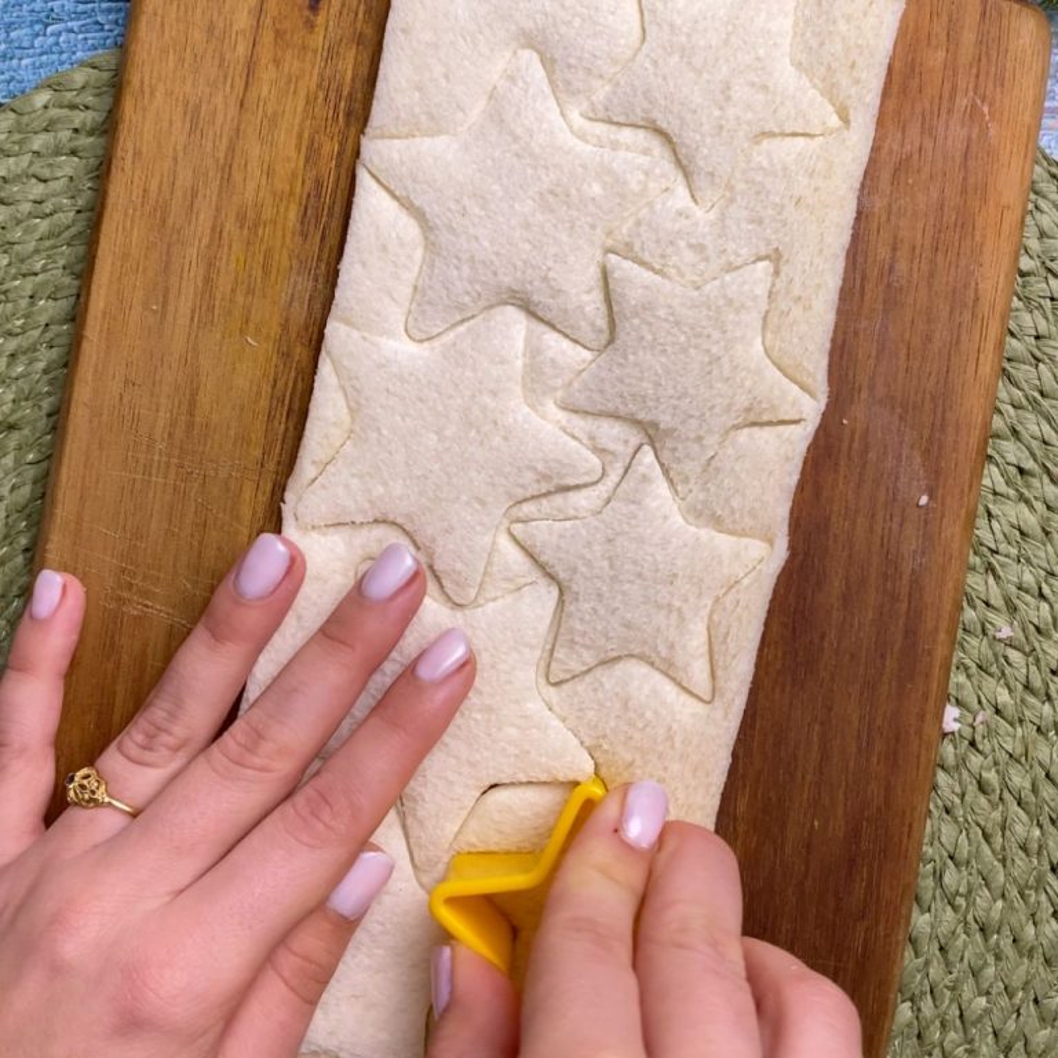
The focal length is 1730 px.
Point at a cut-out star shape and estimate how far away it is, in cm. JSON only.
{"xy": [517, 211], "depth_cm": 37.7}
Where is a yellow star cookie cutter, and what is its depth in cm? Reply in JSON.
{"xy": [506, 883], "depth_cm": 37.0}
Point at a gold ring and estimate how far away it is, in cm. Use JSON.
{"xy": [92, 792], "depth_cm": 38.6}
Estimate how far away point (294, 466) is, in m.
0.402
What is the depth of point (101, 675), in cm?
40.5
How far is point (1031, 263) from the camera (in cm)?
42.2
